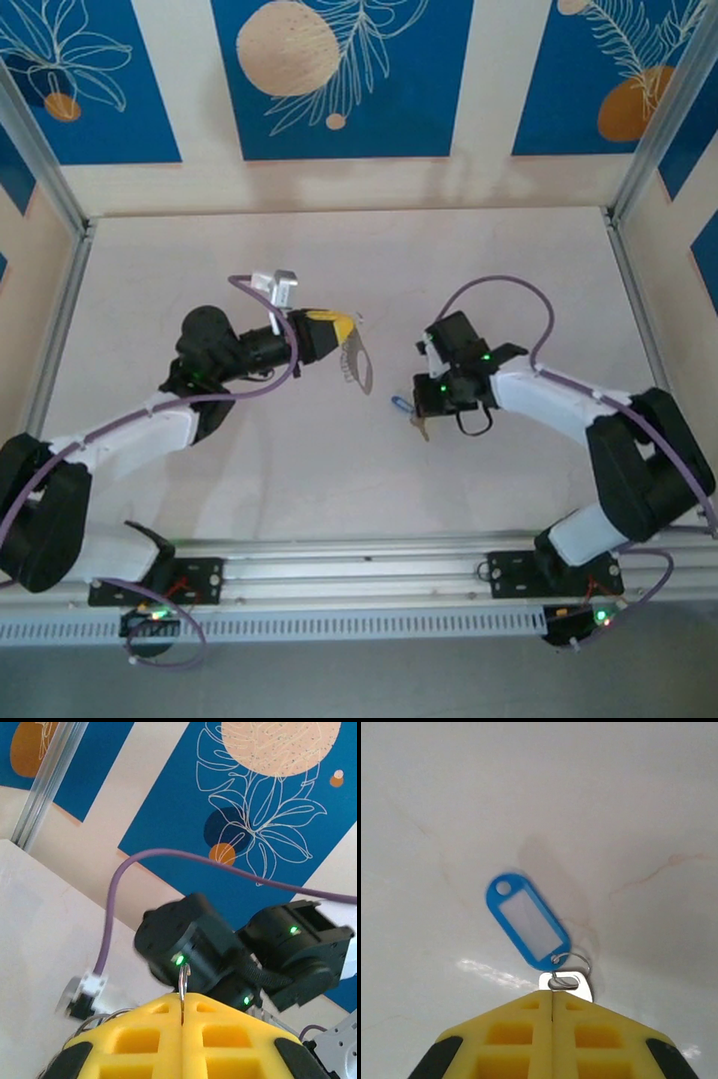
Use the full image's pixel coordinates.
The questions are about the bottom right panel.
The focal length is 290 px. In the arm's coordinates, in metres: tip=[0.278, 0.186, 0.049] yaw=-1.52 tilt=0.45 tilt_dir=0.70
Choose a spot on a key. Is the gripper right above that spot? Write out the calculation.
Key: at (567, 983)
Going straight down, the gripper lands at: (579, 964)
Offset right in the picture ≈ -0.006 m
Offset up in the picture ≈ -0.011 m
Picture right, in the arm's axes = (cos(yaw), sin(yaw)) = (cos(-1.52), sin(-1.52)) = (0.051, -0.999)
Picture up, in the arm's axes = (-sin(yaw), cos(yaw)) = (0.999, 0.051)
Move = offset right × picture right + offset up × picture up = -0.006 × (0.051, -0.999) + (-0.011) × (0.999, 0.051) = (-0.011, 0.005) m
New position = tip + move = (0.278, 0.186) + (-0.011, 0.005) = (0.267, 0.191) m
Length of the move = √((-0.011)² + 0.005²) = 0.012 m
Lined up (within 0.02 m)? 0.012 < 0.02, so yes
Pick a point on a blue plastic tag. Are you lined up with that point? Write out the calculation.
Blue plastic tag: at (528, 919)
Going straight down, the gripper lands at: (579, 964)
Offset right in the picture ≈ -0.024 m
Offset up in the picture ≈ 0.019 m
Picture right, in the arm's axes = (cos(yaw), sin(yaw)) = (cos(-1.52), sin(-1.52)) = (0.051, -0.999)
Picture up, in the arm's axes = (-sin(yaw), cos(yaw)) = (0.999, 0.051)
Move = offset right × picture right + offset up × picture up = -0.024 × (0.051, -0.999) + 0.019 × (0.999, 0.051) = (0.018, 0.025) m
New position = tip + move = (0.278, 0.186) + (0.018, 0.025) = (0.296, 0.211) m
Length of the move = √(0.018² + 0.025²) = 0.031 m
Lined up (within 0.02 m)? 0.031 ≥ 0.02, so no
